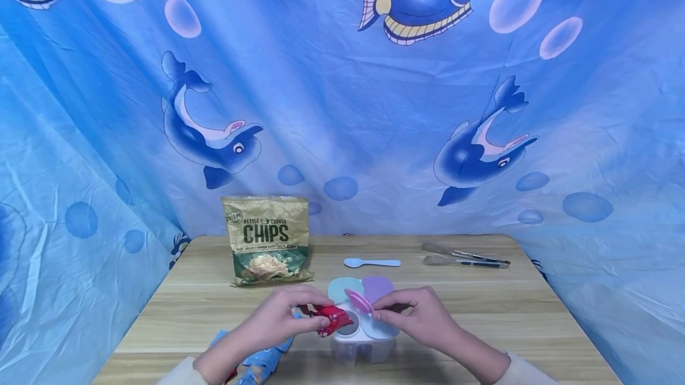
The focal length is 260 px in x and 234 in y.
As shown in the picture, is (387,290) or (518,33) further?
(387,290)

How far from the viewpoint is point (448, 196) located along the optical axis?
66.9cm

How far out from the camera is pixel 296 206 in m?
0.647

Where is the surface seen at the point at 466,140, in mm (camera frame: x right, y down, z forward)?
(258, -121, 539)

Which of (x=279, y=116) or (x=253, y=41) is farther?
(x=279, y=116)

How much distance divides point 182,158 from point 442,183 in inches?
24.71

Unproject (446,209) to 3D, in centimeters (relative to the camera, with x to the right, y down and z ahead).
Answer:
(28.4, 5.3, 70.6)

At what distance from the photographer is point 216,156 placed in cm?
62.0

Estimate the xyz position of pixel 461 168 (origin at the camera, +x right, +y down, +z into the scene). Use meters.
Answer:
(0.276, -0.061, 0.597)

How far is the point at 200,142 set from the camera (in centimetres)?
58.8

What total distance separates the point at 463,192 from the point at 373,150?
0.913 ft

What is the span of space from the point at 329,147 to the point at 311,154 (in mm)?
48

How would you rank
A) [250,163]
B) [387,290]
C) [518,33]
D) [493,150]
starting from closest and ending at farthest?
[518,33] → [387,290] → [493,150] → [250,163]

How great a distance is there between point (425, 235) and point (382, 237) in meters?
0.133

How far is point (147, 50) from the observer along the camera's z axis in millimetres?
465

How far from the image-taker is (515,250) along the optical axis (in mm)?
752

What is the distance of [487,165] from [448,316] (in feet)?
1.272

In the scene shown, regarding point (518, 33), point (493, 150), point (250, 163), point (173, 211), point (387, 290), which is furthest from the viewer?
point (173, 211)

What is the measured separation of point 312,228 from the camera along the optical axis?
800mm

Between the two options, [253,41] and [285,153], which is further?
[285,153]

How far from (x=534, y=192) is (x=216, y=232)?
0.921 m

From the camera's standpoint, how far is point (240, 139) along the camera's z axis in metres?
0.596

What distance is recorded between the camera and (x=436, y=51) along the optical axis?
0.410 meters
